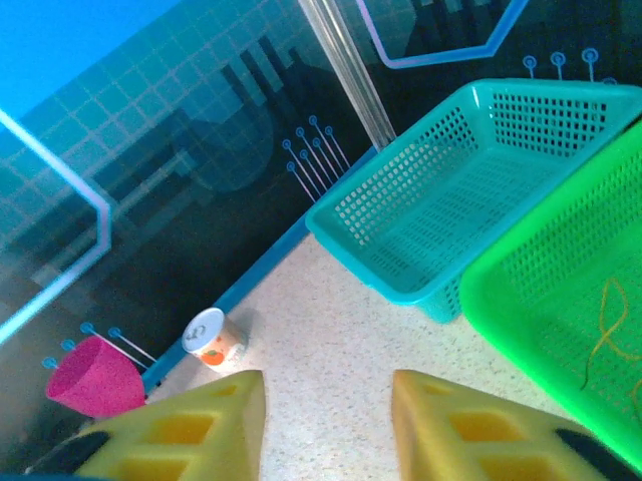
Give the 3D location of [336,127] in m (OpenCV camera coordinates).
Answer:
(0.028, -0.235, 0.791)

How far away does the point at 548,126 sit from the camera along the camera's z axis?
0.52 metres

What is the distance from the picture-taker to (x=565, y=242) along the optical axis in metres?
0.39

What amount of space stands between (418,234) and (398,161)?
115 mm

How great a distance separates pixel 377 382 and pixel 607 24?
470 mm

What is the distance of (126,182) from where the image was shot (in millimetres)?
605

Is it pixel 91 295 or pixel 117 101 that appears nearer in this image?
pixel 117 101

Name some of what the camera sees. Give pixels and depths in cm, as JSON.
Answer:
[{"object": "small can", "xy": [213, 340], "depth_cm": 54.8}, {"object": "pink cup", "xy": [94, 382], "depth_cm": 45.2}]

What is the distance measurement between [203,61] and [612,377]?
66.1 cm

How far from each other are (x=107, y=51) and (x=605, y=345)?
69.4 centimetres

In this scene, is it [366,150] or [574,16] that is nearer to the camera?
[574,16]

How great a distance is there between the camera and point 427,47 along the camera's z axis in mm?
617

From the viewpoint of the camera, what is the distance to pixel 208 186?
67.7cm

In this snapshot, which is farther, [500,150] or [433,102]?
[433,102]

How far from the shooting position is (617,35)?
1.404 feet

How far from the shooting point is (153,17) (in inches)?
22.35

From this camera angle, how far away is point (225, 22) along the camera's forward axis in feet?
2.04

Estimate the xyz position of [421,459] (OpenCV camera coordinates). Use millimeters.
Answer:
(18, 38, 69)
